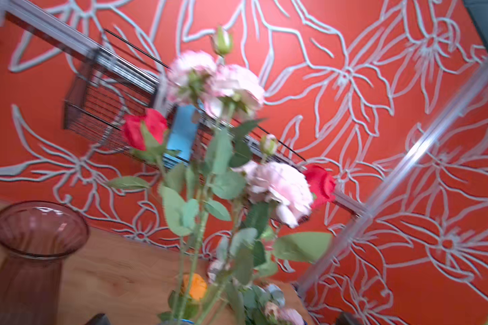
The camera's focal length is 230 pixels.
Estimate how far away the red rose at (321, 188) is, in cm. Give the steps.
Physical size ≈ 4.7 cm
Edges: (317, 166), (325, 203)
Apparent size = √((325 - 317)² + (203 - 166)²) = 38 px
Distance = focal length · physical size / apparent size = 230 · 4.7 / 38 = 28.4 cm
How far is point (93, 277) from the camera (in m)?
0.505
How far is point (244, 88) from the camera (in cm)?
25.4
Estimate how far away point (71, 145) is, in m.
0.539
